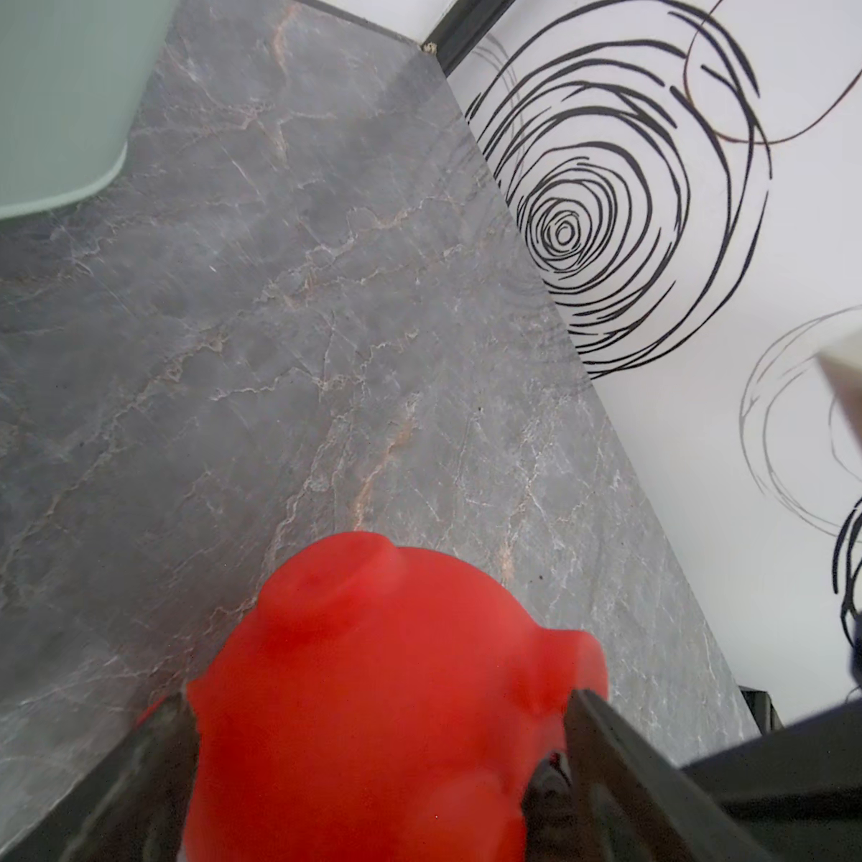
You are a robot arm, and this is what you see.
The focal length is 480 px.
Input: What distance is the glossy red plastic piggy bank located at <380, 695> from the camera at?
Output: 0.098 m.
